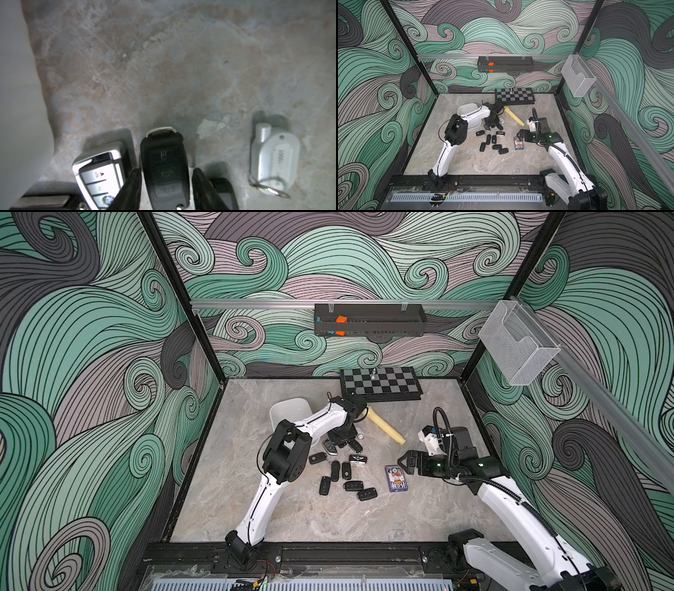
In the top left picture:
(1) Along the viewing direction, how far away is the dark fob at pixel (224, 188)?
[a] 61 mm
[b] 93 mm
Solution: b
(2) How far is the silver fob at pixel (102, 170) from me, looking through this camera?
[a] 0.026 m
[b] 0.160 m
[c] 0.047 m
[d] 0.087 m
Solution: d
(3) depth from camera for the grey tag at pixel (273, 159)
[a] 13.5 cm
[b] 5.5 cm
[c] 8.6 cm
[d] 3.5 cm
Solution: c
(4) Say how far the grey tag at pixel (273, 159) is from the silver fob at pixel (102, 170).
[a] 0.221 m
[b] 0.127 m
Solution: b
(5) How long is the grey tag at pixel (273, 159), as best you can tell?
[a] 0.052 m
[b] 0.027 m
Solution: a
